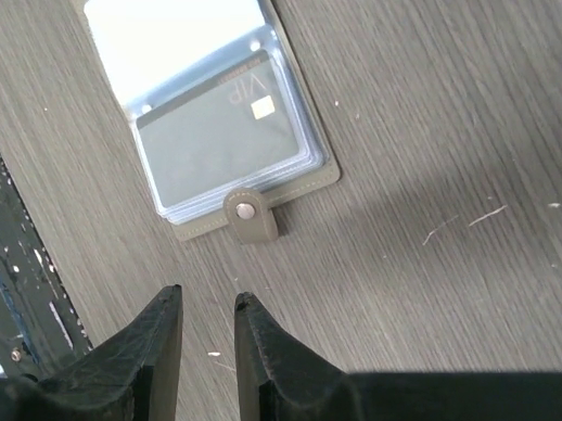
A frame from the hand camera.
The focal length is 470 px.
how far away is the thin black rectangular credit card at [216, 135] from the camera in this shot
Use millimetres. 242 millimetres
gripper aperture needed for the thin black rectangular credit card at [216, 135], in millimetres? 53 millimetres
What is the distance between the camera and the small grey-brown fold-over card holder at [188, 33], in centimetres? 23.7 centimetres
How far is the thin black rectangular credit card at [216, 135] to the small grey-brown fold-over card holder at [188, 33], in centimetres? 5.3 centimetres
